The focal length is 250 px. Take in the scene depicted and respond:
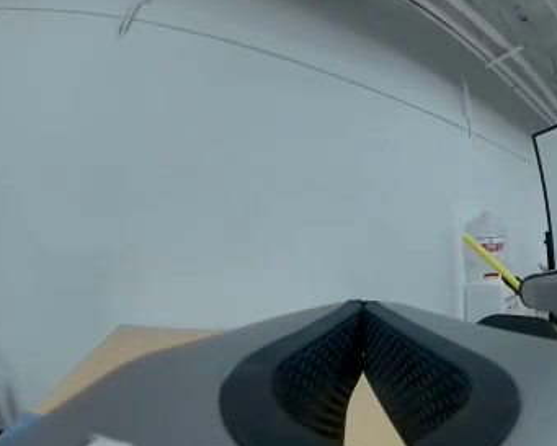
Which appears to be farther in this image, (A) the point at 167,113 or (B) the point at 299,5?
(B) the point at 299,5

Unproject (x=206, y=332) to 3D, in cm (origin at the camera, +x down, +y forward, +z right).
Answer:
(41.2, 94.8, -28.3)

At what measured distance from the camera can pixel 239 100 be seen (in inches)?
43.03

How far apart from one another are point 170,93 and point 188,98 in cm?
8.4

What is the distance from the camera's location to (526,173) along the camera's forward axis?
1.780m

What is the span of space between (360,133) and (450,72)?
53.25 inches

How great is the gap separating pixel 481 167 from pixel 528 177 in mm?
1122

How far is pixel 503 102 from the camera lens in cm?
181.2

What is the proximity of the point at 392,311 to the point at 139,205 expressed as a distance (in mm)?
1059

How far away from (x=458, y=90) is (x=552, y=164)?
1258 mm

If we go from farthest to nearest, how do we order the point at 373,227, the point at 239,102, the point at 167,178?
the point at 373,227 > the point at 239,102 > the point at 167,178

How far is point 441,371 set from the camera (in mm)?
61

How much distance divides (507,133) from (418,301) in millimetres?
2166

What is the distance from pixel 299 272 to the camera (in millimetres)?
1106

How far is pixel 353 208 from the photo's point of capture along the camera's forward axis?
119.4cm

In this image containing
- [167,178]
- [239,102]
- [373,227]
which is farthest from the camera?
[373,227]

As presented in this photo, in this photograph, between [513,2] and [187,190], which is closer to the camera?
[187,190]

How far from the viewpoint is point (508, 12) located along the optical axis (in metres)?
1.274

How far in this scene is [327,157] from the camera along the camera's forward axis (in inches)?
46.51

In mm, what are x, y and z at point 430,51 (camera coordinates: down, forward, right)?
(-1481, 1510, 1221)

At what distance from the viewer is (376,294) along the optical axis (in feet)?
3.892

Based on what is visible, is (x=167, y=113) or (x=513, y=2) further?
(x=513, y=2)

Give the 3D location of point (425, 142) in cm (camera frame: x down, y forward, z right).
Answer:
(-53.0, 137.5, 96.0)
